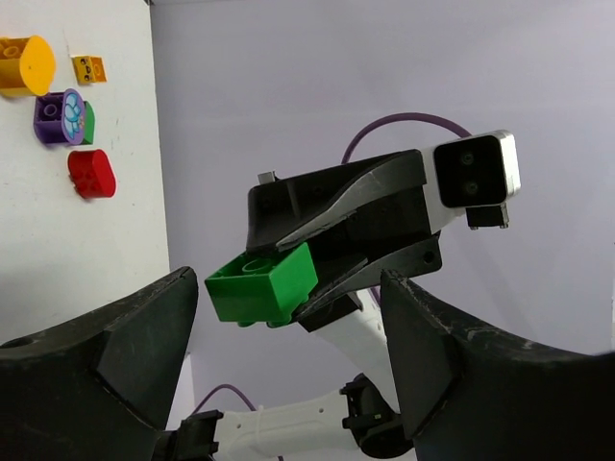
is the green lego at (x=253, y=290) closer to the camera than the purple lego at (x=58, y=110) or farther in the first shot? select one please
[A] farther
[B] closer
[B]
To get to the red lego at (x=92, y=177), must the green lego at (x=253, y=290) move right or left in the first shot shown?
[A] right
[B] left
[B]
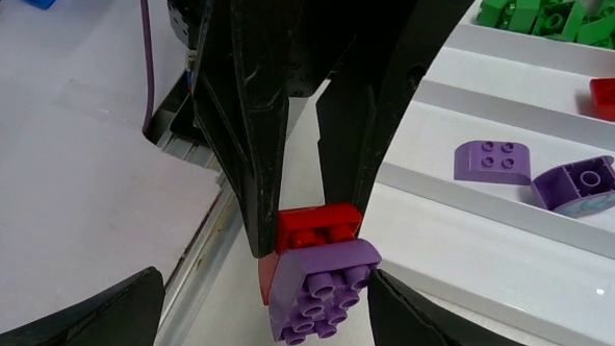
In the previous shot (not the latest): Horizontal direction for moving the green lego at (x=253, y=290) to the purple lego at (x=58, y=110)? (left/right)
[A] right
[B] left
[B]
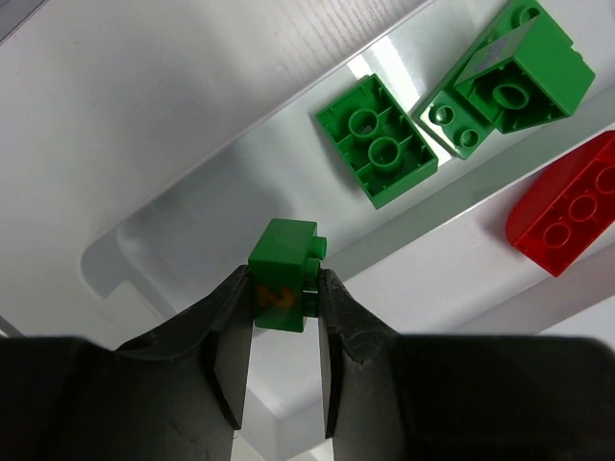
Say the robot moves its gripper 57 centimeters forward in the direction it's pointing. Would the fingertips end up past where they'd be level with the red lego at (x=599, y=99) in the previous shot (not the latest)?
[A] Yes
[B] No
[A]
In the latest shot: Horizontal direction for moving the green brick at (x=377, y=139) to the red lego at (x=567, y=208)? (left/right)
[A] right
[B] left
[A]
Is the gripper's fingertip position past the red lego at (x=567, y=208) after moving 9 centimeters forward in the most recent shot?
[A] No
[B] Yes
[B]
